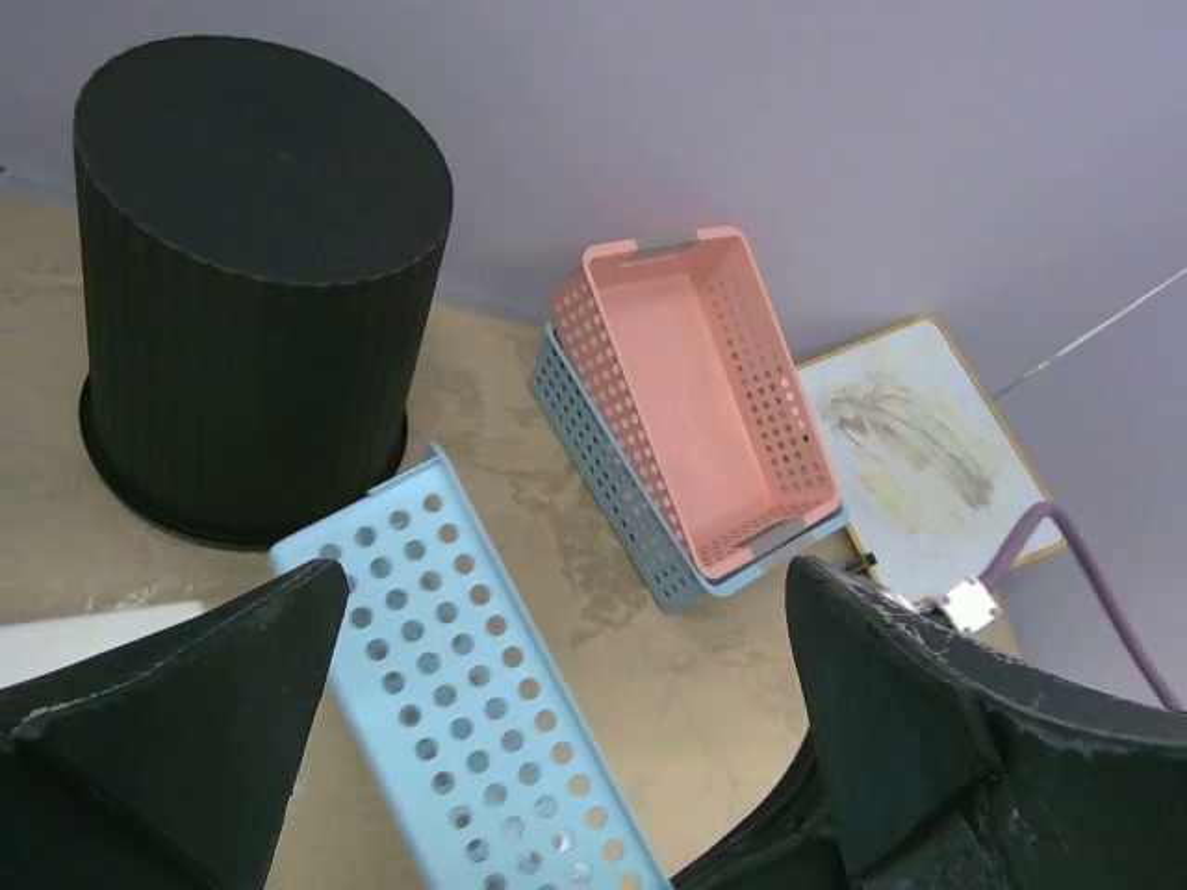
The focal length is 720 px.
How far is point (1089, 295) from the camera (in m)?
0.83
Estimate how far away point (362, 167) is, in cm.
39.7
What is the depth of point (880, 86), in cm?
59.6
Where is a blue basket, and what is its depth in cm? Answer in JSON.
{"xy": [505, 798], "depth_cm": 28.6}
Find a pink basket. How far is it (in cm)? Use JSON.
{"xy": [670, 332], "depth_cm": 74.5}
